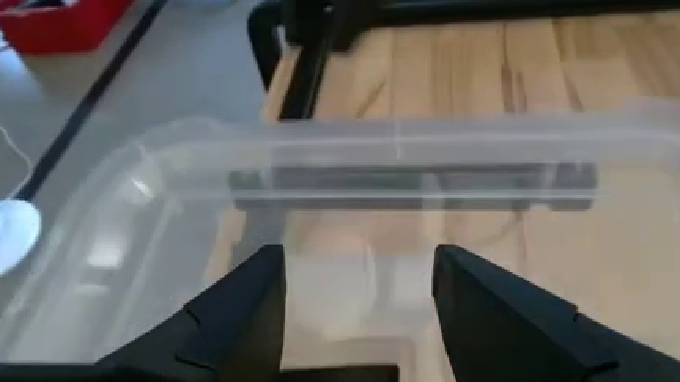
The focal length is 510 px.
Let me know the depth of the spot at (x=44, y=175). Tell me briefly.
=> Estimated at 152.3 centimetres.
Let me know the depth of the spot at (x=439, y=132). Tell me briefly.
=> Estimated at 37.5 centimetres.
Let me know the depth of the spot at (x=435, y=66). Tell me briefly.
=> Estimated at 42.4 centimetres.
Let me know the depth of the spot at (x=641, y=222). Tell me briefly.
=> Estimated at 30.4 centimetres.
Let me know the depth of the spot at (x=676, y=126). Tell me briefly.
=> Estimated at 34.8 centimetres.
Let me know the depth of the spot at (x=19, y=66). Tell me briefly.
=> Estimated at 198.9 centimetres.
